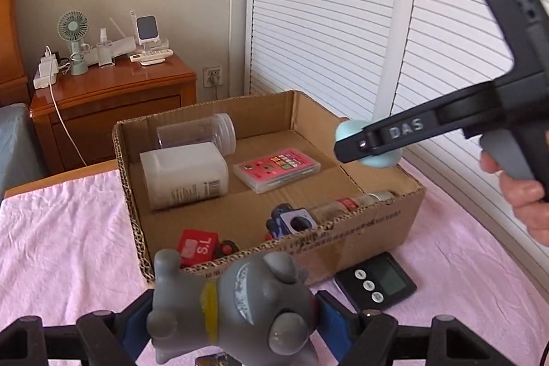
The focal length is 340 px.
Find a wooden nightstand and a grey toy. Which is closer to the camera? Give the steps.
Wooden nightstand: pixel (104, 96), depth ~ 80.6 cm
Grey toy: pixel (258, 311), depth ~ 11.5 cm
Comparison: 11.5 < 80.6
Closer: grey toy
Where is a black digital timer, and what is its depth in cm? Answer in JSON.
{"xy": [376, 282], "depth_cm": 28.5}
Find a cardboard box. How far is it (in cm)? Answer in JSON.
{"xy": [288, 119], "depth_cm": 46.7}
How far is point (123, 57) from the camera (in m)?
1.003
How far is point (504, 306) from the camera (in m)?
0.260
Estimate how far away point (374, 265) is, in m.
0.299
